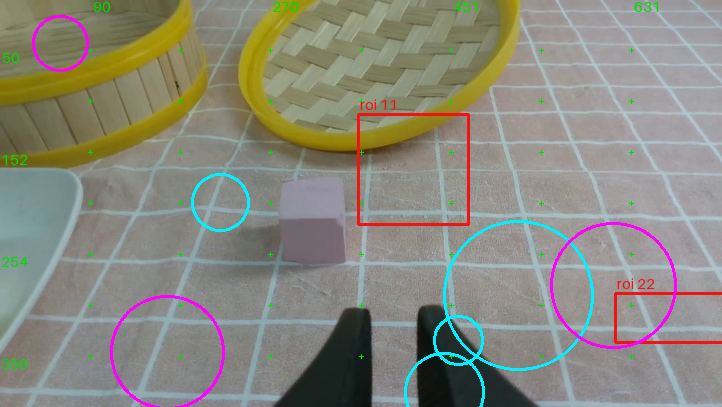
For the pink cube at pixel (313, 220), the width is 3.5 centimetres.
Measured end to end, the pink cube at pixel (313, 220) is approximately 4.9 centimetres.
